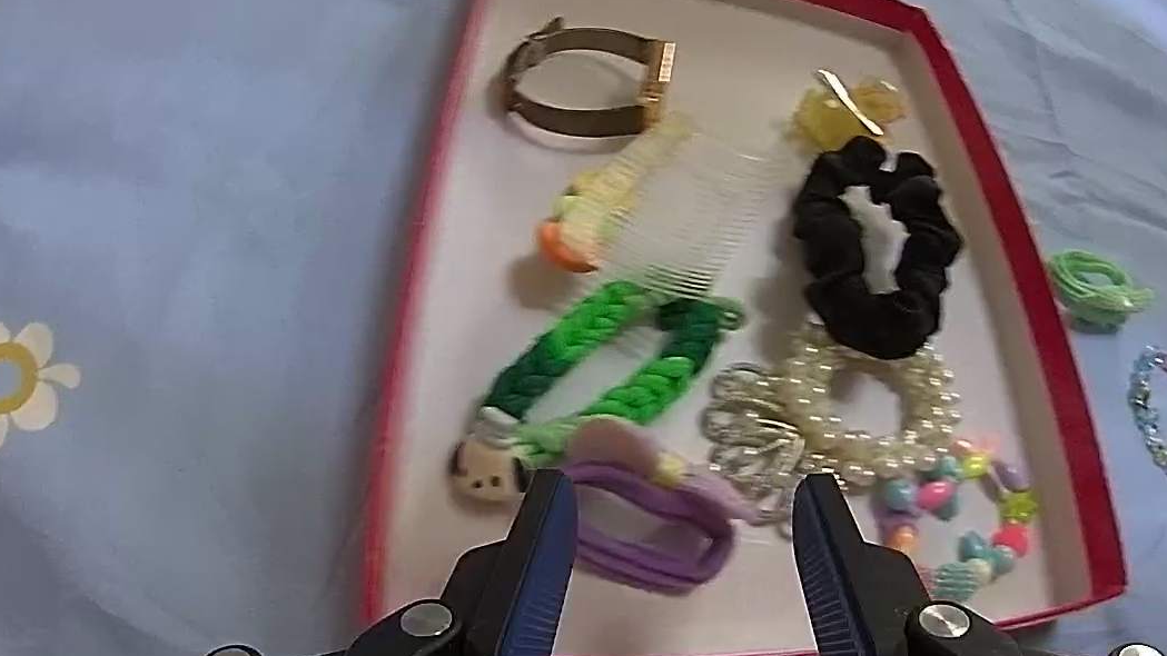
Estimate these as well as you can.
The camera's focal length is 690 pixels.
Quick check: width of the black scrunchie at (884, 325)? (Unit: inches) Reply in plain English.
In reality, the black scrunchie at (884, 325) is 2.1 inches wide.

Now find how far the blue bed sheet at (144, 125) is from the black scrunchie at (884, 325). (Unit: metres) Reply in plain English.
As the crow flies, the black scrunchie at (884, 325) to the blue bed sheet at (144, 125) is 0.258 metres.

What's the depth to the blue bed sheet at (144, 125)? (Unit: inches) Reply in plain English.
The blue bed sheet at (144, 125) is at a depth of 7.1 inches.

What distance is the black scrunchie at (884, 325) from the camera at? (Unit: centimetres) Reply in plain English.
The distance from the camera to the black scrunchie at (884, 325) is 19.2 centimetres.

